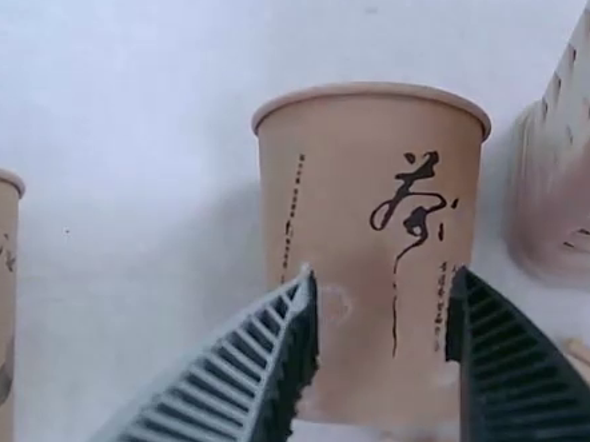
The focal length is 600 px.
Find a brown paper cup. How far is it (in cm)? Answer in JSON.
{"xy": [371, 164], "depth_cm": 14.1}
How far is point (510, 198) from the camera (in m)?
0.221
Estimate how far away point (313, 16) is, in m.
0.253
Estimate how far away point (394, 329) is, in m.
0.136
